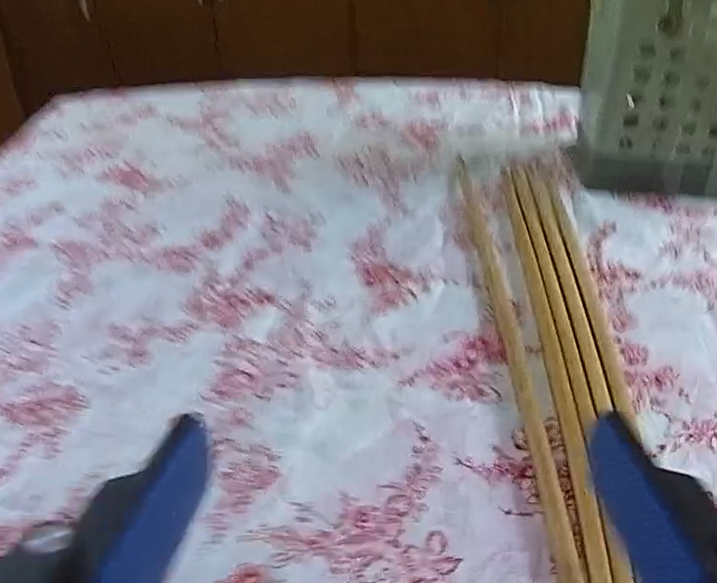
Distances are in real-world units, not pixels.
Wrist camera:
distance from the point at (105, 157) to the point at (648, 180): 34 centimeters.
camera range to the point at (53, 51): 142 centimeters.
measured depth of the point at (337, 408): 20 centimeters.
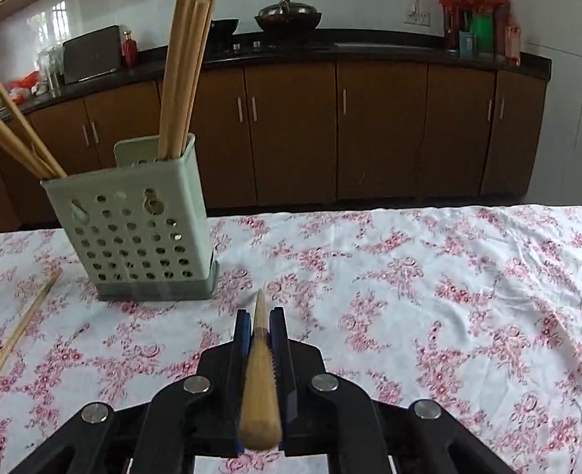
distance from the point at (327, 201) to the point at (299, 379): 147 centimeters.
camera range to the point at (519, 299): 27 centimeters.
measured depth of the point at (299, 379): 8 centimeters.
